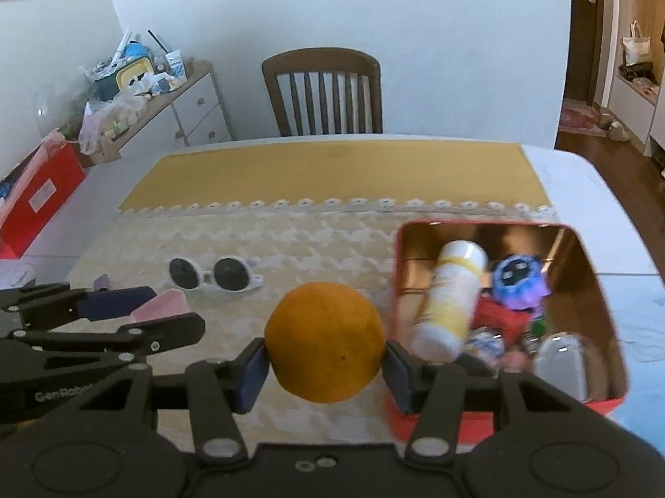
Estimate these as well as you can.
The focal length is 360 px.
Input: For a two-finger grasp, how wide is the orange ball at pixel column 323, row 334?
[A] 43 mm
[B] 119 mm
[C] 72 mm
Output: [A] 43 mm
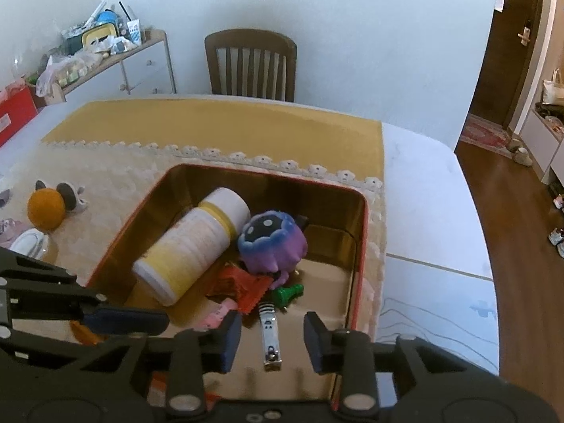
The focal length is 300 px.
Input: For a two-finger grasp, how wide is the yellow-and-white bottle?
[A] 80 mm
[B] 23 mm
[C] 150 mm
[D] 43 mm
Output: [D] 43 mm
